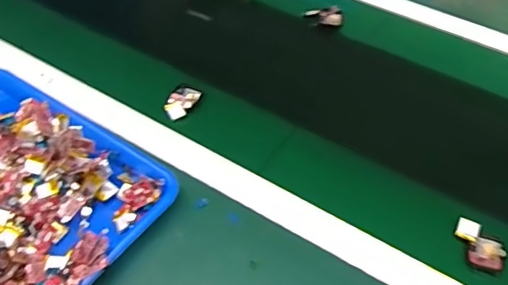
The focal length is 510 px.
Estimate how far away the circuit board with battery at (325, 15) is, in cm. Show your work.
Edge pixels: (302, 16), (343, 16)
Physical size ≈ 6.6 cm
Apparent size = 343 - 302 = 41 px
Distance from the camera = focal length · physical size / apparent size = 510 · 6.6 / 41 = 82.1 cm
